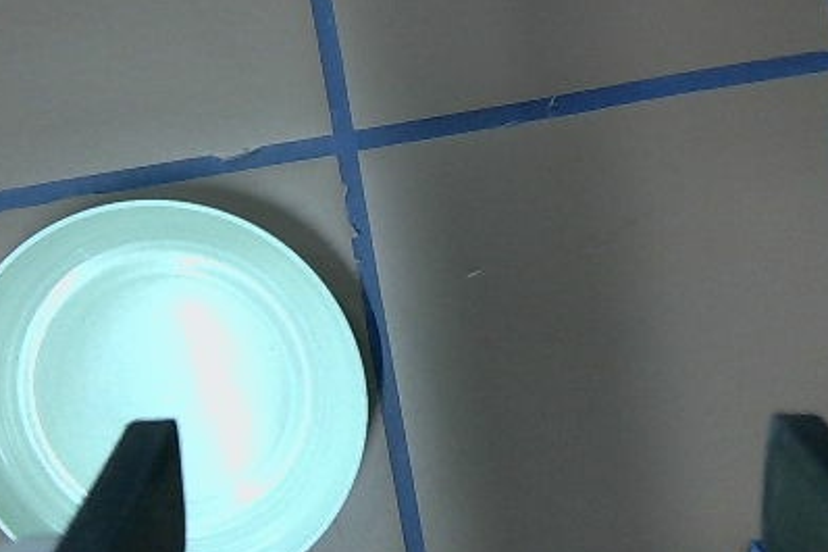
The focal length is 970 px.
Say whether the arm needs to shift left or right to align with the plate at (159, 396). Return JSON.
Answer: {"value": "left"}
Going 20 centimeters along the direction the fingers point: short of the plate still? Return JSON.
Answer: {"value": true}
